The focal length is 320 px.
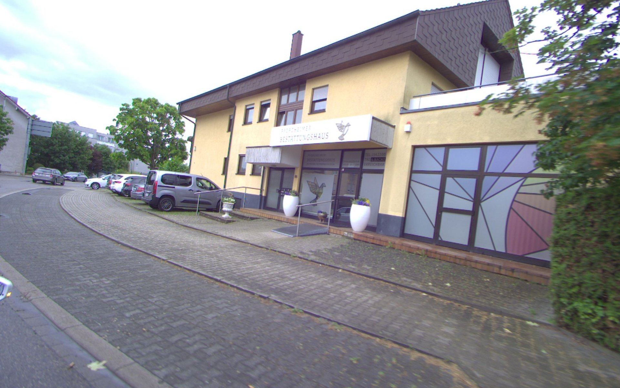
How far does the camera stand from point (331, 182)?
42.3 feet

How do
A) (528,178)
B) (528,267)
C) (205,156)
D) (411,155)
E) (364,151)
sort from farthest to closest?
(205,156), (364,151), (411,155), (528,178), (528,267)

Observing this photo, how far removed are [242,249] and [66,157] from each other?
6010cm

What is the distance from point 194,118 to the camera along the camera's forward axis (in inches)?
1046

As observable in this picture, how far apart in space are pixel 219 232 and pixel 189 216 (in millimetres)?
4557

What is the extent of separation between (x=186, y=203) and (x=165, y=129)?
25.4m

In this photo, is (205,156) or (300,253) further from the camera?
(205,156)

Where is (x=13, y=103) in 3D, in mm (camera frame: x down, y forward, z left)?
(-13327, 44756, 41899)

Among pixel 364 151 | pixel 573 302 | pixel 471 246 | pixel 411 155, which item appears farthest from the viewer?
pixel 364 151

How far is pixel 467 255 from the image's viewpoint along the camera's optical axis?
7885 millimetres

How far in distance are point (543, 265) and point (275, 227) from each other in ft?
25.9

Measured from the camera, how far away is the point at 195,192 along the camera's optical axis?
15.3 m

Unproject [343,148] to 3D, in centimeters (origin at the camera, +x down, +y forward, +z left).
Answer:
(-204, 1245, -124)

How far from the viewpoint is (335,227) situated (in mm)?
11159

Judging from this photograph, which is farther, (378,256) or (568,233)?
(378,256)

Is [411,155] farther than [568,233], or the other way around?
[411,155]

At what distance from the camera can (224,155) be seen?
21.6 metres

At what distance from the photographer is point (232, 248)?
7.92m

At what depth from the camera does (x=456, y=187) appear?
9160 mm

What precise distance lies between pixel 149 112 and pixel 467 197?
113 feet

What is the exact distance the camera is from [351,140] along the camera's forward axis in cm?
1023

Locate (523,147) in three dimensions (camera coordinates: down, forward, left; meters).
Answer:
(-1.35, 8.08, -5.38)

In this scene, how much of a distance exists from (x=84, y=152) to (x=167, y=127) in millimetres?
32647
